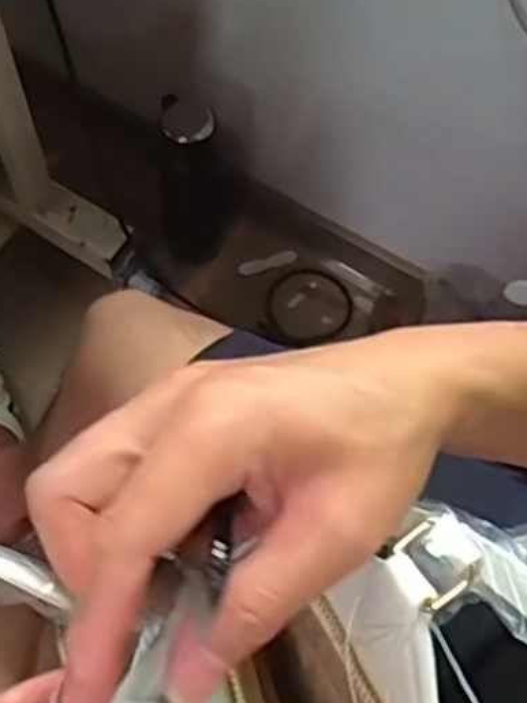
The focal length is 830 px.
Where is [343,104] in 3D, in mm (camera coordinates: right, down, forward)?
(92, -284, 936)

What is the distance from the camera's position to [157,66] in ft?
3.348

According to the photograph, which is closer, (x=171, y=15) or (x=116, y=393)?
(x=116, y=393)

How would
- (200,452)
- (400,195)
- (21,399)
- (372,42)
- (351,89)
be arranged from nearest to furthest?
(200,452)
(372,42)
(351,89)
(400,195)
(21,399)

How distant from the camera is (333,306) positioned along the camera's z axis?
119.6cm

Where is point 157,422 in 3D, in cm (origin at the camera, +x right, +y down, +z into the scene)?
(-3.3, 2.2, 26.0)

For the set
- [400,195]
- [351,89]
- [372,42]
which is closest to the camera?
[372,42]

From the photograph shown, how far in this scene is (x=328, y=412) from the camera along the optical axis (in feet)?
0.832

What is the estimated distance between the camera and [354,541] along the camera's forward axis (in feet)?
0.815

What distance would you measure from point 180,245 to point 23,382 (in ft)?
0.965

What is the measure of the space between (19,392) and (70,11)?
0.512 metres

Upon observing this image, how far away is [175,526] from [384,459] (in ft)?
0.221

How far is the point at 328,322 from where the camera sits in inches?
46.42

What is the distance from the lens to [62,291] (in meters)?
1.157

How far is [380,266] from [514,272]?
8.16 inches

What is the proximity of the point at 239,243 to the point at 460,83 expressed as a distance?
0.489m

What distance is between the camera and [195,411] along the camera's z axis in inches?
9.50

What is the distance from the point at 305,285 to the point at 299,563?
0.968 meters

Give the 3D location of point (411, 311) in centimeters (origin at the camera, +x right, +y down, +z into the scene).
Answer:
(21.1, -5.8, 119.5)

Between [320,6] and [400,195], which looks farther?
[400,195]

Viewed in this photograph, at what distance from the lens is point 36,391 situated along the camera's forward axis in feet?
3.768

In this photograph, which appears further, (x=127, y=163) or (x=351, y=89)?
(x=127, y=163)

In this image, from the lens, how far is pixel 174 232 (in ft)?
3.844
